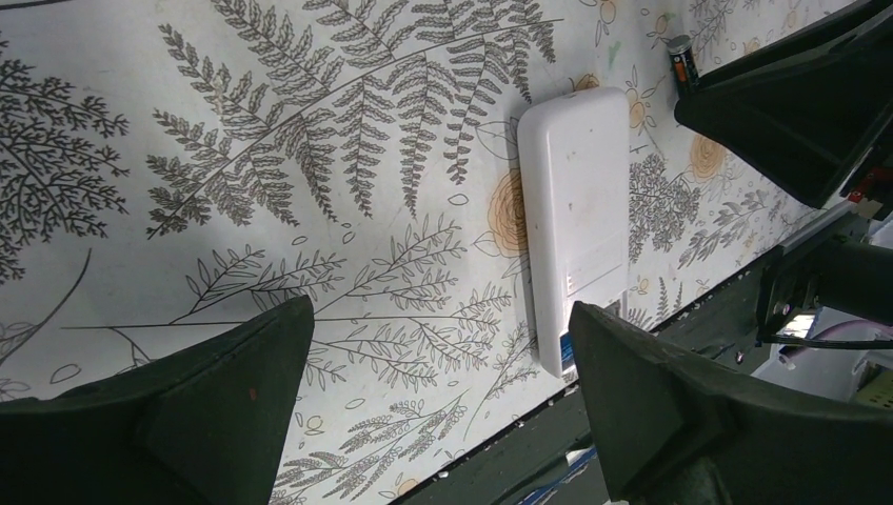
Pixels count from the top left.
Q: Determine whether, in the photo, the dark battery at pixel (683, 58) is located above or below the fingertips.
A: Above.
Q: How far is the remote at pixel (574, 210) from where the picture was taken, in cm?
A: 18.8 cm.
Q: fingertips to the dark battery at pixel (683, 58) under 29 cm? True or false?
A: True.
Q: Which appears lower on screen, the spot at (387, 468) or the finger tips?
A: The spot at (387, 468).
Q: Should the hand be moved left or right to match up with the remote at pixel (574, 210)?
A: Right.
